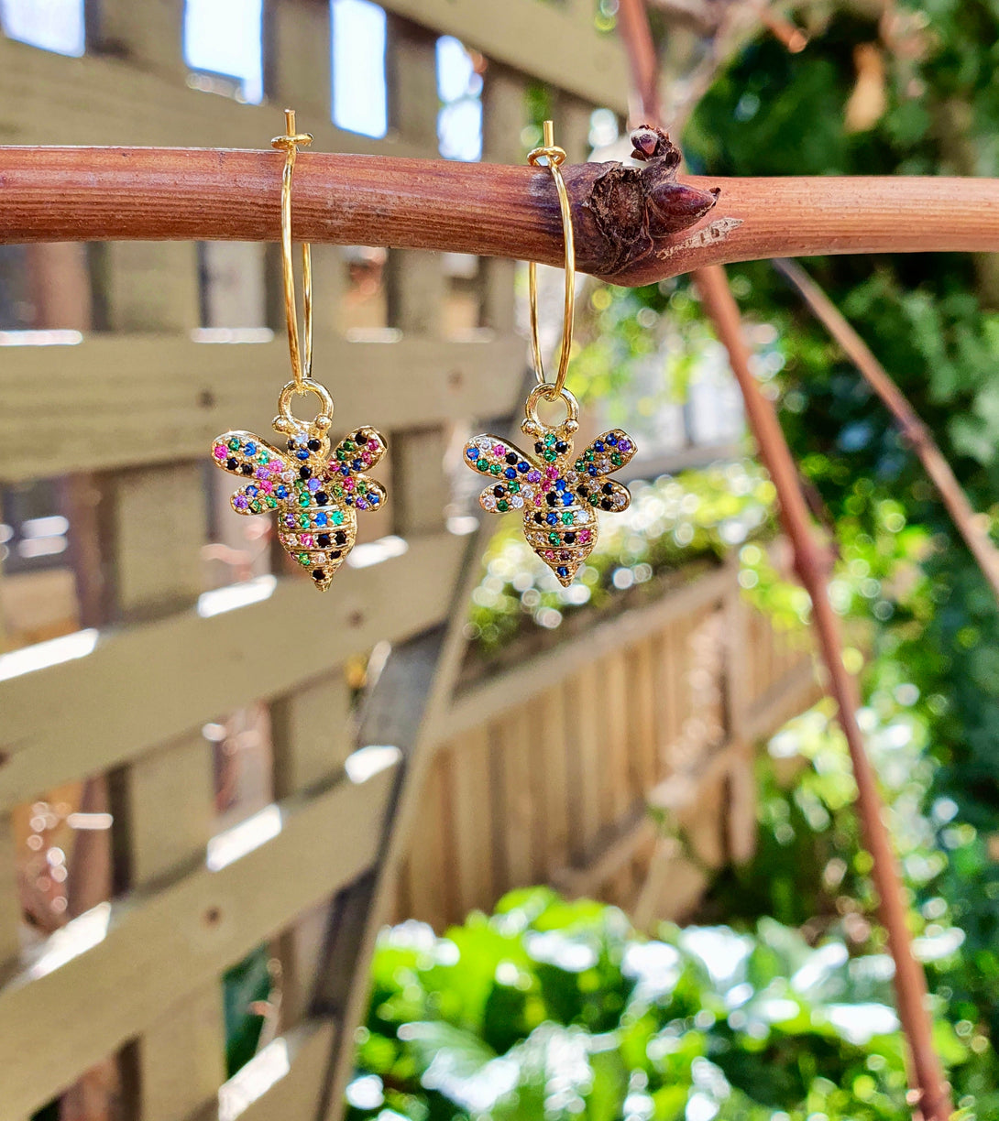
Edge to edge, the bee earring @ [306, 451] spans 1.4 centimeters.
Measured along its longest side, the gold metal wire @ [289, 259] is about 2.1 centimeters.
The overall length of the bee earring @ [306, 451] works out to 4.0 centimeters.
